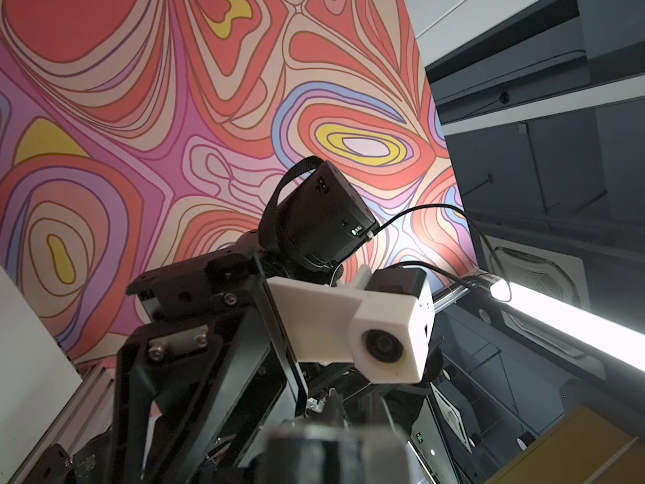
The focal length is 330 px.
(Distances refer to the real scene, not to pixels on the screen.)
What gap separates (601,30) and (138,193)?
215.6cm

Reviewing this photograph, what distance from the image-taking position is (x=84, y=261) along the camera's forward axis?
68.4cm

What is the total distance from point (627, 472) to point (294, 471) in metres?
2.791

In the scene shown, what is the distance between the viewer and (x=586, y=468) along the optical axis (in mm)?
1920

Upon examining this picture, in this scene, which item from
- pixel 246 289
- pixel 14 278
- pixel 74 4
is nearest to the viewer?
pixel 246 289

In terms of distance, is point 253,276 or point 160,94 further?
point 160,94

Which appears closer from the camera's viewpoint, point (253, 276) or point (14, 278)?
point (253, 276)

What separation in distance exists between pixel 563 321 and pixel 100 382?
36.70 inches

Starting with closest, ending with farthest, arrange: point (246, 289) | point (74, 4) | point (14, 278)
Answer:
1. point (246, 289)
2. point (74, 4)
3. point (14, 278)

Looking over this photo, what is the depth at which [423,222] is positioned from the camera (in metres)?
0.852

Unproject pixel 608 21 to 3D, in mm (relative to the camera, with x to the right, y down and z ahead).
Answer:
(1408, -1018, 1452)

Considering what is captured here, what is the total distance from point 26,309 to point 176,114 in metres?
0.409

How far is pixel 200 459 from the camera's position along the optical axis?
0.125m

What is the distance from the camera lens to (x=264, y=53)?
0.690m

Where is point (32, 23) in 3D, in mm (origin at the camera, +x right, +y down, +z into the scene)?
(-501, -358, 602)

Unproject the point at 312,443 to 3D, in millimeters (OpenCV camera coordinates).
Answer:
(-2, 40, 70)

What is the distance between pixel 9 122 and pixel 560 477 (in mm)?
2886

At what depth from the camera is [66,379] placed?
616 millimetres

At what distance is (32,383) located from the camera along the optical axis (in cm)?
54.9

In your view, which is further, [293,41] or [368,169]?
[368,169]

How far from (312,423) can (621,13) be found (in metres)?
2.208

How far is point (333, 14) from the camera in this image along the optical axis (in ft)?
2.320

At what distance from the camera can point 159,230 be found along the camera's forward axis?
0.704 metres
